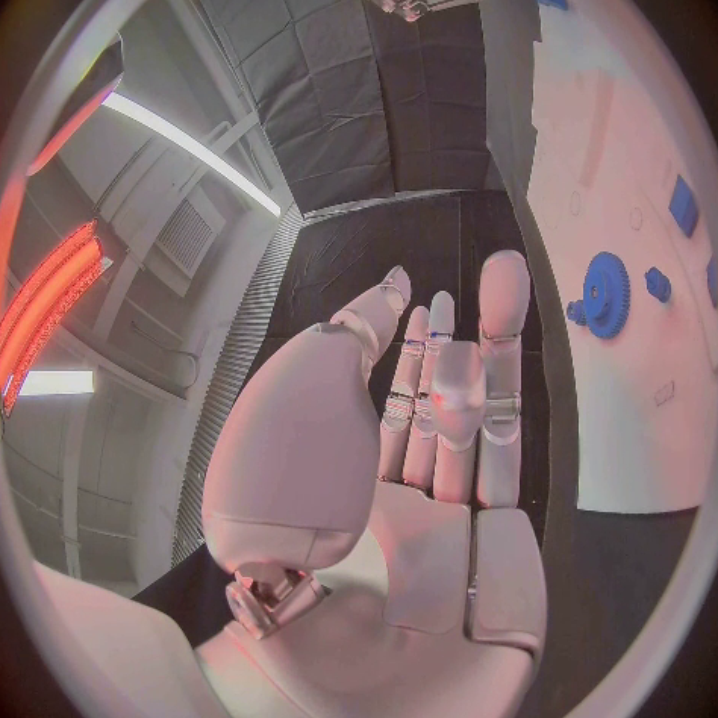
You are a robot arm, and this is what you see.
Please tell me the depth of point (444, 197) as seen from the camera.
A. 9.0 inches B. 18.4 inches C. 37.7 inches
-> C. 37.7 inches
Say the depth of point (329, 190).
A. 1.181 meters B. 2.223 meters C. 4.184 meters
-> A. 1.181 meters
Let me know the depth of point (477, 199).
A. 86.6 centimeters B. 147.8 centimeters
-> A. 86.6 centimeters
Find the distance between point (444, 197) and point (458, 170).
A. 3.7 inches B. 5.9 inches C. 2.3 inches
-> B. 5.9 inches
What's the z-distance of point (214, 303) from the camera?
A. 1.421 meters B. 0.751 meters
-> A. 1.421 meters
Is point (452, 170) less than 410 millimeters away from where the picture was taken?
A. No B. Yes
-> A. No
